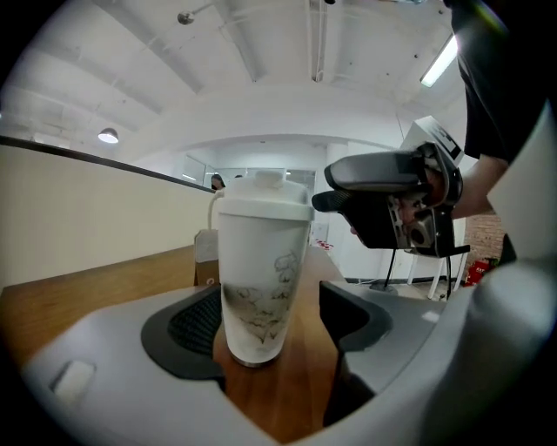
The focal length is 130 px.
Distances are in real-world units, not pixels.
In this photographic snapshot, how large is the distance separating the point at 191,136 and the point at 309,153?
3034 millimetres

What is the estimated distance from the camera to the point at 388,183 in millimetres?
75

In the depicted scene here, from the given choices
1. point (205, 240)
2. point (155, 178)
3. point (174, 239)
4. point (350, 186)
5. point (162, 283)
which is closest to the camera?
point (350, 186)

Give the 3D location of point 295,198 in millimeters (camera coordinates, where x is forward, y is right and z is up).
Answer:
(87, 14, 15)

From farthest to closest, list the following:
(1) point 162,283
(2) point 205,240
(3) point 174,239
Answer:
(3) point 174,239 > (1) point 162,283 > (2) point 205,240

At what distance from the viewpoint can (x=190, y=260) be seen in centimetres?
37.5

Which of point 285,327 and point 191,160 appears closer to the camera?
point 285,327

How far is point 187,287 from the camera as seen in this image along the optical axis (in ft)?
0.761

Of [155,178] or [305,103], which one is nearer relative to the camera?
[155,178]

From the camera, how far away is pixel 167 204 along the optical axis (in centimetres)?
39.8

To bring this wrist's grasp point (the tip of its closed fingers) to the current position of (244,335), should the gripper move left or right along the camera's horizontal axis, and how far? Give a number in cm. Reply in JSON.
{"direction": "left", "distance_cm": 4.0}

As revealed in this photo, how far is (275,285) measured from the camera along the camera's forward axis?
0.088 meters

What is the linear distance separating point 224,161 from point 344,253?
423.6 centimetres

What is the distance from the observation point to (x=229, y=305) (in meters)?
0.094

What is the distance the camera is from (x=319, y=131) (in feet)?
5.708

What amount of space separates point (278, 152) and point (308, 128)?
6.516 feet

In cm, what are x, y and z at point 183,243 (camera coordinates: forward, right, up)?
(48.9, -39.1, -9.8)

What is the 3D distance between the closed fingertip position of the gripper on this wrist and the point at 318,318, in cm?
14.5

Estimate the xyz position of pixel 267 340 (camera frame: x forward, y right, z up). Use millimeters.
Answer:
(106, -8, -122)

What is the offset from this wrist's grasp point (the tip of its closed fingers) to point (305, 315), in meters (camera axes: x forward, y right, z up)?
(0.080, 0.042, -0.107)

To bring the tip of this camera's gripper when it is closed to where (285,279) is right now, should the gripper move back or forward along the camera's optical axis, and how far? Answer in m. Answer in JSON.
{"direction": "back", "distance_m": 0.019}

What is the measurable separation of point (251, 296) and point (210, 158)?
465.8cm

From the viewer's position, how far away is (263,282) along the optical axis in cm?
8.6

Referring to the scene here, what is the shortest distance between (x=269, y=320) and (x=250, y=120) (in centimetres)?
262.1

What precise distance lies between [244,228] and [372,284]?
8.400ft

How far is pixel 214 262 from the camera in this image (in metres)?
0.114

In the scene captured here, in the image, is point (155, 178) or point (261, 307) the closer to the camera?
point (261, 307)
